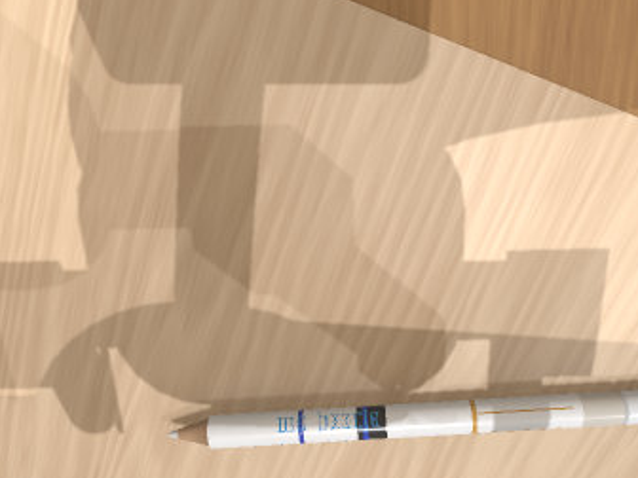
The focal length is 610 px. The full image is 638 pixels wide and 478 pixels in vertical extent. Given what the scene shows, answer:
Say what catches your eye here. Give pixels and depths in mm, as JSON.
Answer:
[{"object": "pen", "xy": [431, 418], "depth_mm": 144}]

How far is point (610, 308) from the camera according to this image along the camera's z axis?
0.466 ft

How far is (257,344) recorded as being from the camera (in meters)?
0.149

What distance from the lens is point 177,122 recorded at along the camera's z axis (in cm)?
13.5

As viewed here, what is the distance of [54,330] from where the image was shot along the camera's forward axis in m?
0.150

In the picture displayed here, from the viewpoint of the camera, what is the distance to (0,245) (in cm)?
14.4

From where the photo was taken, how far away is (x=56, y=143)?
0.137 metres

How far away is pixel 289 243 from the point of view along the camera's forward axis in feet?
0.463

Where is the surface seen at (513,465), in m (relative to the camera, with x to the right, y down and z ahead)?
(0.052, 0.061, 0.156)

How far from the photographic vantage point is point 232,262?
0.143 meters

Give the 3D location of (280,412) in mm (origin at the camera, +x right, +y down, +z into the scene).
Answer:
(-10, 44, 150)
